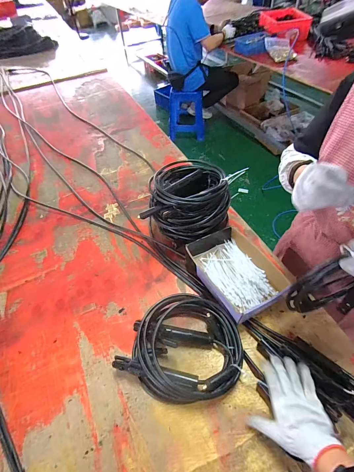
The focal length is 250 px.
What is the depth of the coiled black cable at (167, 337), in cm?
60.1
